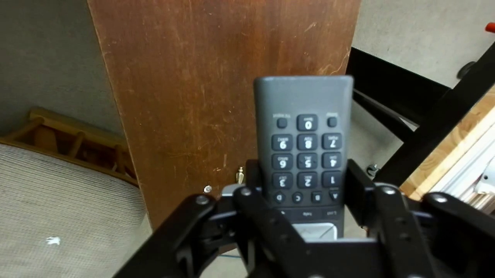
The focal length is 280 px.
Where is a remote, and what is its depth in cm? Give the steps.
Location: (301, 102)
Edge pixels: (258, 158), (346, 158)
Span in the image = 346 - 258 = 88 px
Actual span ≈ 4.5 cm
Distance = focal length * actual span / span in the image = 280 * 4.5 / 88 = 14.3 cm
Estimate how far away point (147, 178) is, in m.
0.44
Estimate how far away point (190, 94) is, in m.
0.41
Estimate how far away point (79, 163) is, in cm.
66.5
